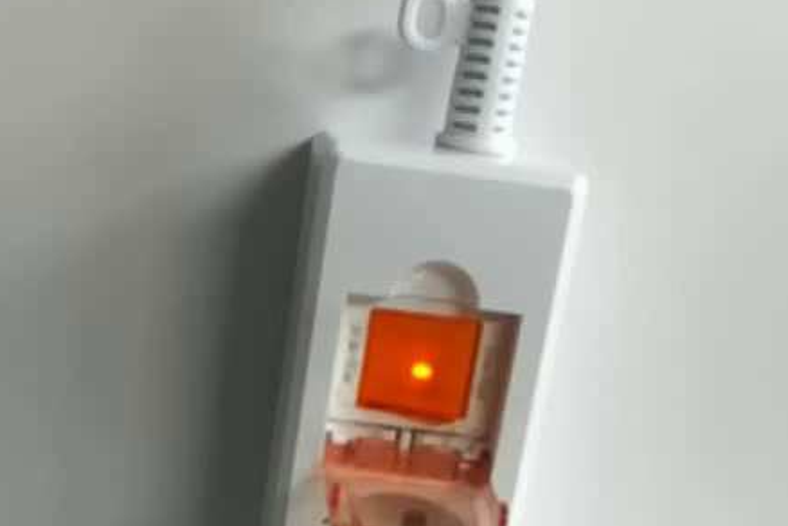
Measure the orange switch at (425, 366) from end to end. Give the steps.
Physical size ≈ 2.1 cm
Endpoints: (364, 357), (472, 373)
Size in the image = √((472 − 364)² + (373 − 357)²) = 109 px
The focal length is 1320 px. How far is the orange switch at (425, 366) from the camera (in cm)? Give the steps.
Depth = focal length × physical size ÷ size in the image = 1320 × 2.1 ÷ 109 = 25.4 cm
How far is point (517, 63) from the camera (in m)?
0.26
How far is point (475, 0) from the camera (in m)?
0.26
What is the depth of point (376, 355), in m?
0.25
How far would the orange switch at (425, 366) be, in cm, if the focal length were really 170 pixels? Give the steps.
Depth = focal length × physical size ÷ size in the image = 170 × 2.1 ÷ 109 = 3.3 cm
